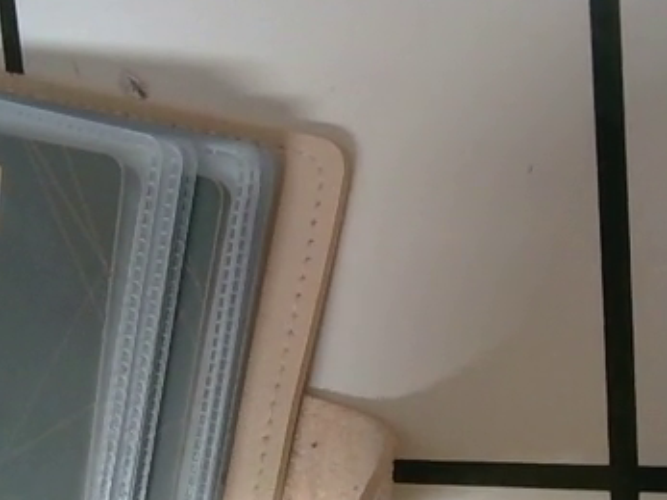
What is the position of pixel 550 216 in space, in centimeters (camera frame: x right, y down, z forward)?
(3.1, -0.5, 11.0)

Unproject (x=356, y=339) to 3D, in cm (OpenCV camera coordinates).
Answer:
(0.4, 1.4, 11.9)

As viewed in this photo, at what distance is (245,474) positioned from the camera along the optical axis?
0.12 metres

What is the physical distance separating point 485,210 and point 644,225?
0.02m

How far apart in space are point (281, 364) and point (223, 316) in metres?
0.01

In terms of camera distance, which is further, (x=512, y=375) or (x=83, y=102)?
(x=83, y=102)

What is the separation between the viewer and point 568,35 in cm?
10.8

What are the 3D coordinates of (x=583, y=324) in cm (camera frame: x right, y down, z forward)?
(3.6, 1.1, 10.9)

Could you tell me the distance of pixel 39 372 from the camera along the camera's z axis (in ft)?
0.40

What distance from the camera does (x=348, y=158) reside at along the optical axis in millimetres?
119

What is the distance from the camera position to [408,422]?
11.9cm

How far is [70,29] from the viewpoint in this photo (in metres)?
0.13

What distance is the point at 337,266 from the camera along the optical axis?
4.74 inches

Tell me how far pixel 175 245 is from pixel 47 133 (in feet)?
0.09

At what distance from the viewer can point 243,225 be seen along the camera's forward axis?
0.11 metres

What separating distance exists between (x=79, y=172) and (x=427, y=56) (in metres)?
0.05

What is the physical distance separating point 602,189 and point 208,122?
6.2 cm

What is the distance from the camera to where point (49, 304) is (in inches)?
4.69

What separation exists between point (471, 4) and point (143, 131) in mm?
51

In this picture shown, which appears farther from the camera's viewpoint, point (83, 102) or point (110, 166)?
point (83, 102)
